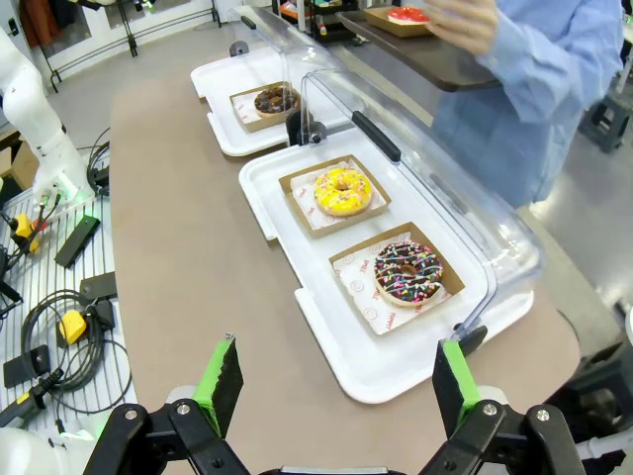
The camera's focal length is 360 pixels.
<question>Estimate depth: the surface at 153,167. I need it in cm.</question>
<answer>Approximately 67.1 cm</answer>
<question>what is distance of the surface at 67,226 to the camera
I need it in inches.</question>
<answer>Approximately 31.2 in</answer>
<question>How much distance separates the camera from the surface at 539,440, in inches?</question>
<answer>Approximately 2.8 in</answer>
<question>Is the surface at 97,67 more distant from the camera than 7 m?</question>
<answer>No</answer>
